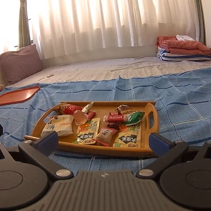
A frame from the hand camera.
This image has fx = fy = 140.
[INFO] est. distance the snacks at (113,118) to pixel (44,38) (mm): 1762
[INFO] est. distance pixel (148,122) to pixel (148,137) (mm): 68
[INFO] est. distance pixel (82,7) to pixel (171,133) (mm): 1710
